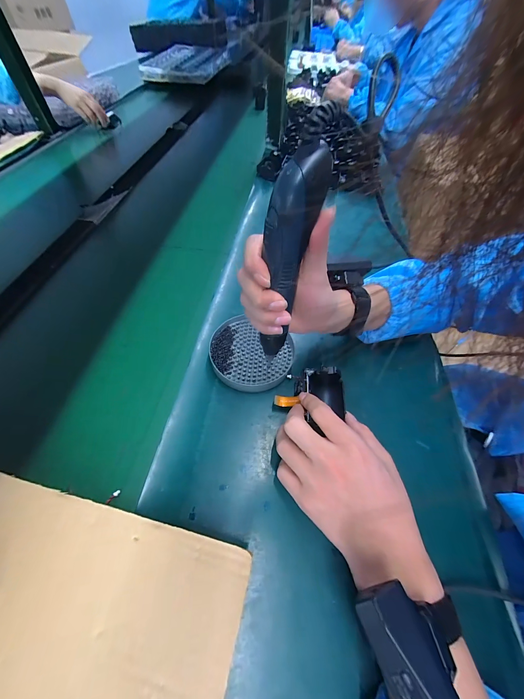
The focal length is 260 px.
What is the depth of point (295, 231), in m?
0.214
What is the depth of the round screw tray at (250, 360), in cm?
36.1
